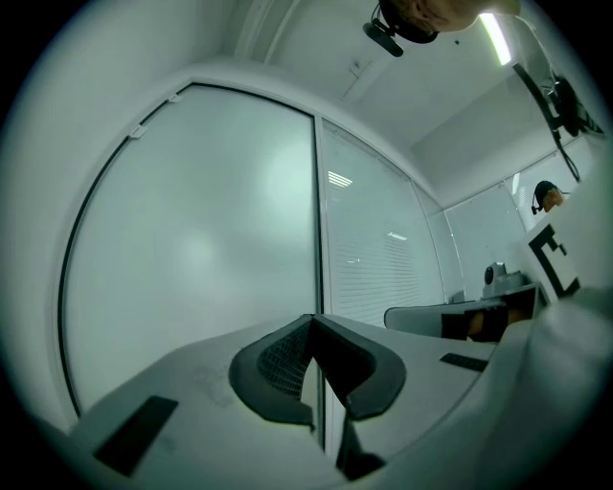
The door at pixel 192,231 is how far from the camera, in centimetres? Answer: about 34.6 cm
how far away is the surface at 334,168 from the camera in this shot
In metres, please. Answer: about 0.714 m
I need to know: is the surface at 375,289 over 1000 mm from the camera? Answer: no
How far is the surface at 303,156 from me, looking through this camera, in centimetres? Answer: about 64.4 cm
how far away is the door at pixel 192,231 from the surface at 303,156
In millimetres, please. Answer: about 577 mm
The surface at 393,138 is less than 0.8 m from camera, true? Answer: no
